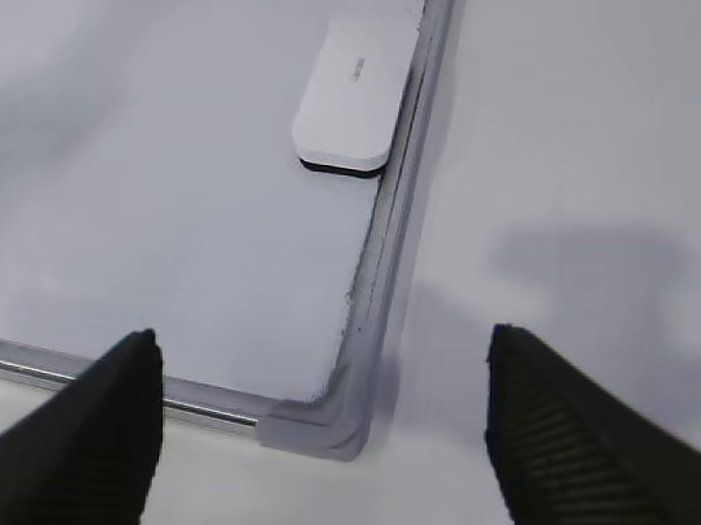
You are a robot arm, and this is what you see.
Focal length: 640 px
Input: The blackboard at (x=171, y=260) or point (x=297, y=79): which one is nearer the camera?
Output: blackboard at (x=171, y=260)
